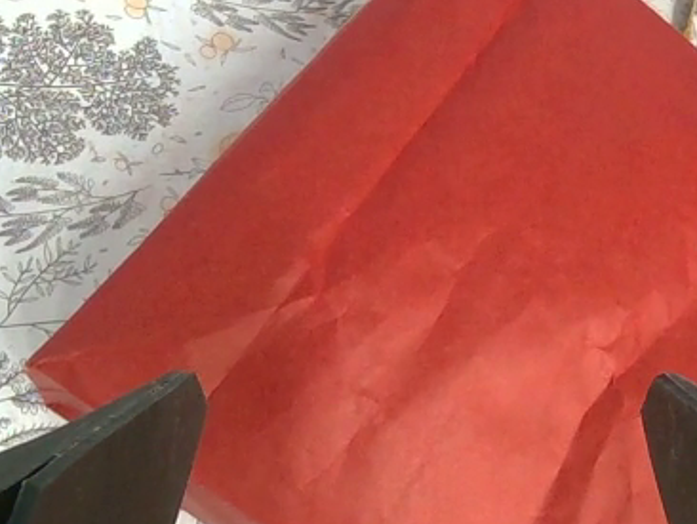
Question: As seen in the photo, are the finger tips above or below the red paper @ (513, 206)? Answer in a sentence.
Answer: The finger tips appear below the red paper @ (513, 206) in the photo.

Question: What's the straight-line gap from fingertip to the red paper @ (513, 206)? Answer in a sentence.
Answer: I estimate 168 millimeters.

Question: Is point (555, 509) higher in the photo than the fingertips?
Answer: No.

